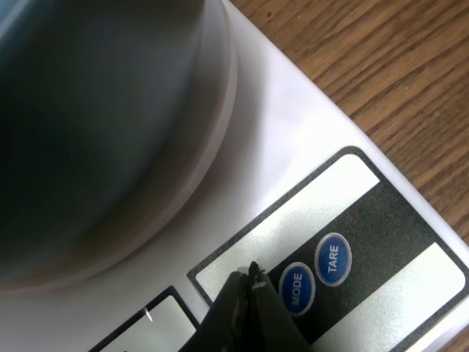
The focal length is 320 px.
Question: depth of the point at 60,281
[centimetres] Digits only.
Answer: 10.6

Question: please estimate depth for the MODE button at 296,288
[centimetres] Digits only.
Answer: 9.5

Question: Depth to the TARE button at 333,258, please. [centimetres] Digits only.
Answer: 9.5

Question: Tell me the distance between the camera and the point at 386,34. [centimetres] Digits only.
Answer: 13.1

Question: Is the separation between the point at 119,275 and the camera under 5.7 centimetres?
Answer: No

